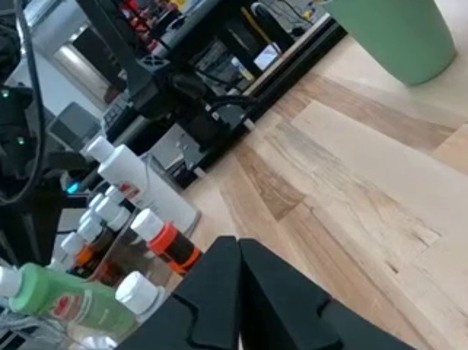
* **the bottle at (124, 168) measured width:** 47 mm
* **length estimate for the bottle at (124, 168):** 170 mm
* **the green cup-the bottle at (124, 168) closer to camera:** the green cup
